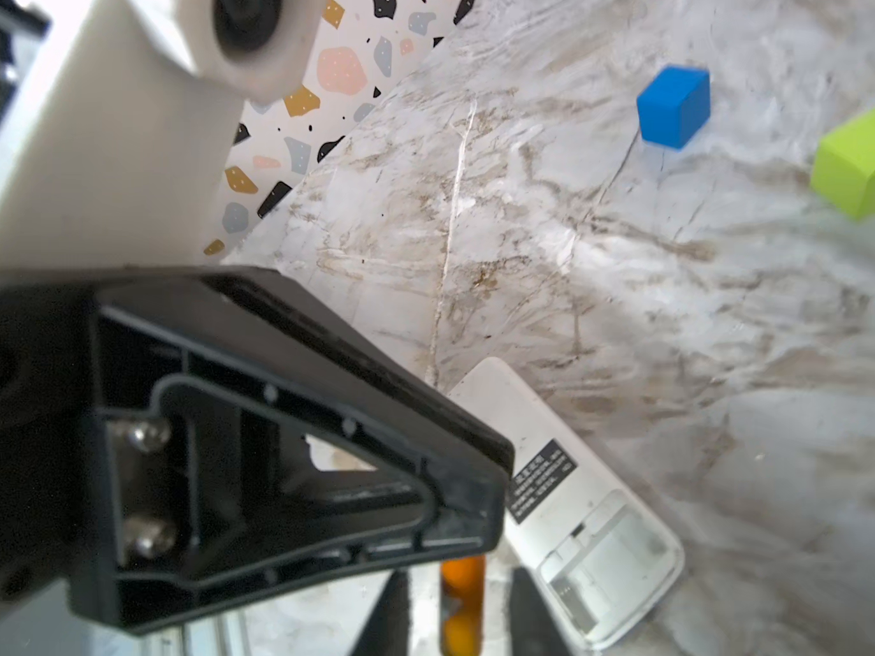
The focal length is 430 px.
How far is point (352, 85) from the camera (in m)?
0.560
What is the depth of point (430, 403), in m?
0.096
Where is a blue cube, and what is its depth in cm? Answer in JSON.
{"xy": [673, 106], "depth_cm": 25.1}
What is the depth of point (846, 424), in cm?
17.0
